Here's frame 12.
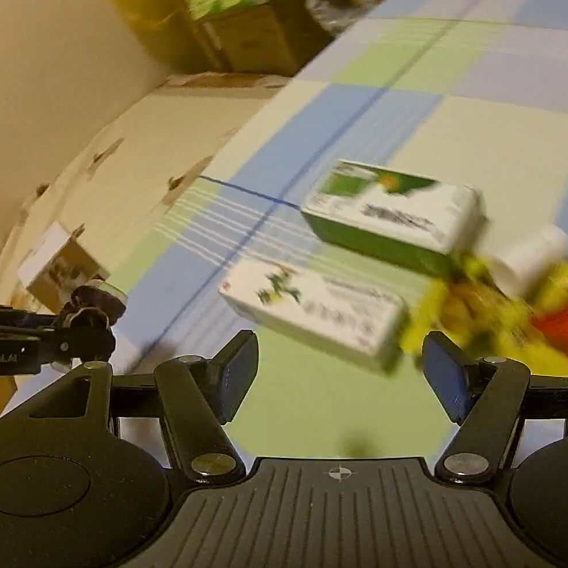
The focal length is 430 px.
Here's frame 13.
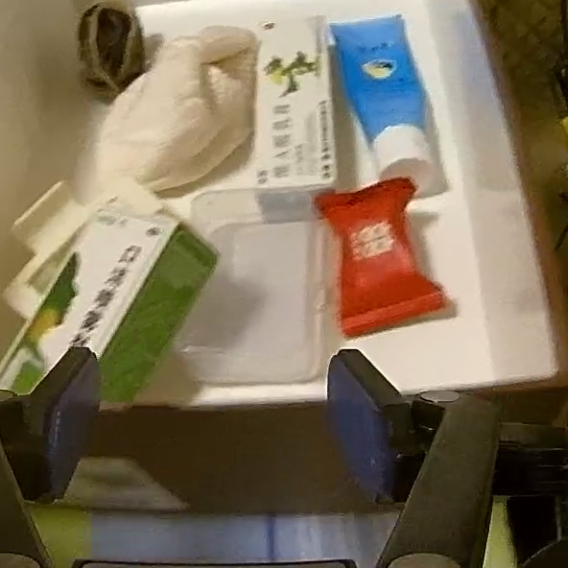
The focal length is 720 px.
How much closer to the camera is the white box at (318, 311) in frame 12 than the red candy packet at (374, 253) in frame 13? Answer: 55 millimeters.
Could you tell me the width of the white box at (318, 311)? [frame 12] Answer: About 43 millimeters.
